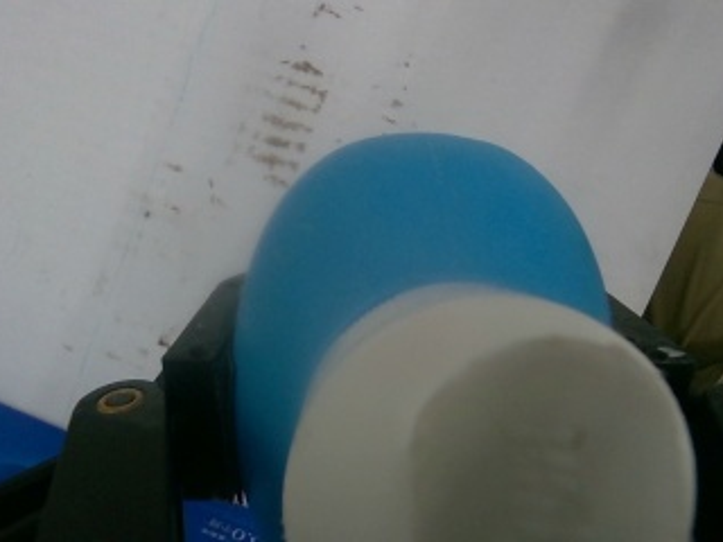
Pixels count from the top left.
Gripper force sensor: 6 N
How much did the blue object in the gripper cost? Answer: Can't tell from the photo
What's the distance from my viewpoint to pixel (84, 177), in cm? Answer: Approx. 28.2 centimeters.
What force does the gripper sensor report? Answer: 6 N
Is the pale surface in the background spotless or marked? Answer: Marked with brown smudges
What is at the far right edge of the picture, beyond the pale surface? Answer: Tan fabric, probably clothing
